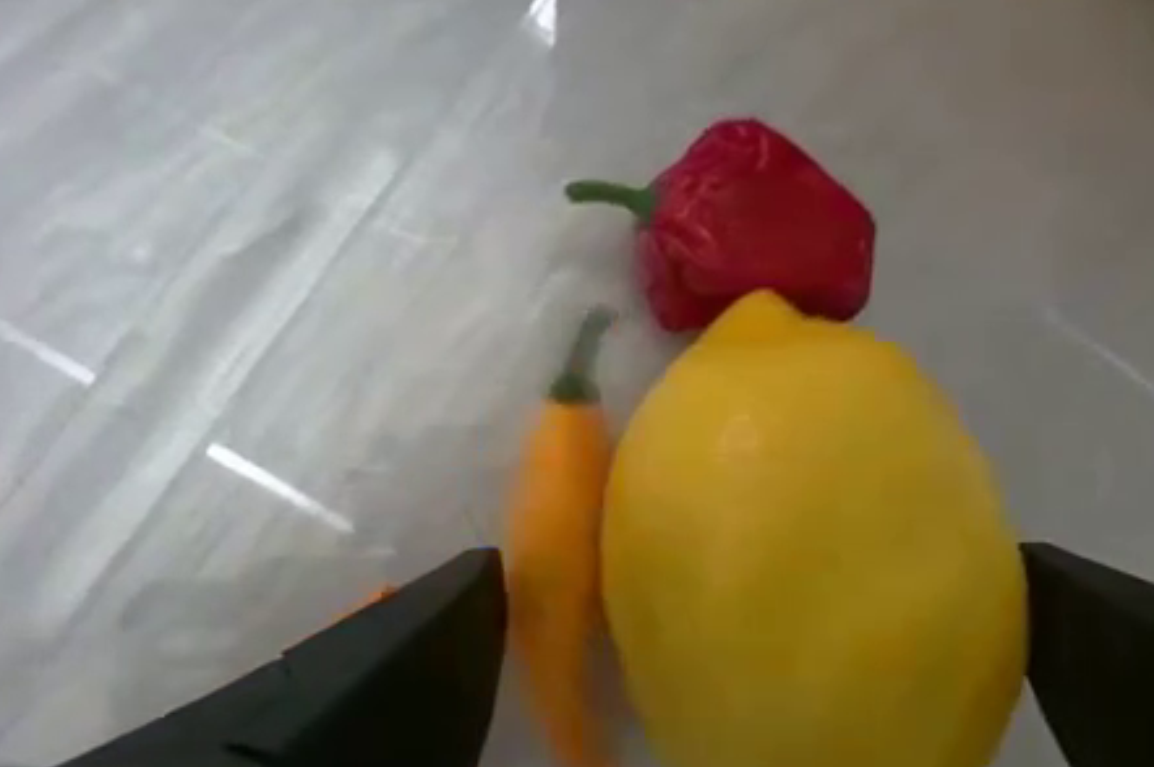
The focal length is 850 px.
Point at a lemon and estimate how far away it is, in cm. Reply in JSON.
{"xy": [810, 580], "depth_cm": 8.4}
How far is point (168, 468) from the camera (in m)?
0.113
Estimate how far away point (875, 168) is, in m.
0.142
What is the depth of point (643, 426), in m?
0.096
